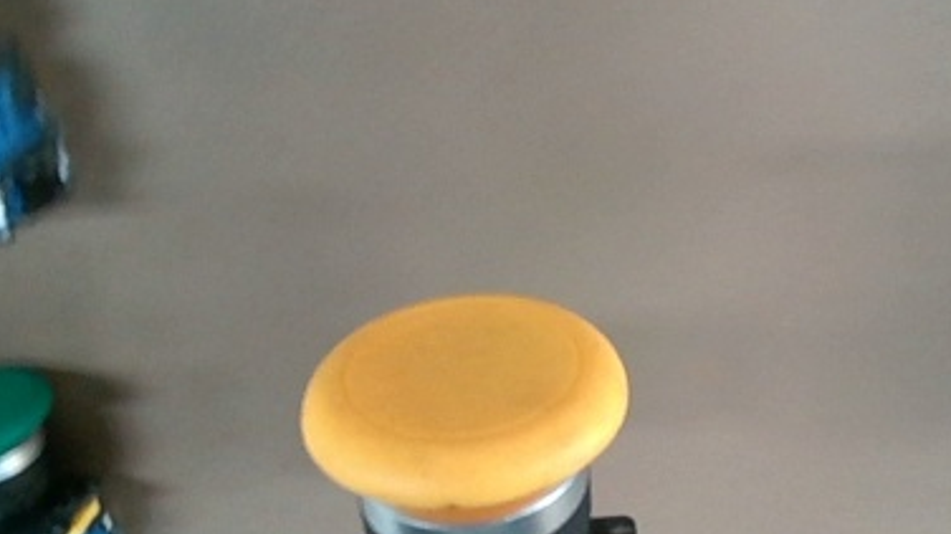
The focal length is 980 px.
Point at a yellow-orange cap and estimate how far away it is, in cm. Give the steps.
Pixel: (459, 406)
Opposite edges: (304, 408), (625, 408)
Span in the image = 625 - 304 = 321 px
Real span ≈ 3.8 cm
Distance = focal length × real span / span in the image = 980 × 3.8 / 321 = 11.6 cm
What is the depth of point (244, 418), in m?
0.28
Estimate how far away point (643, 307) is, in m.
0.25
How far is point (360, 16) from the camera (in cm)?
22.3
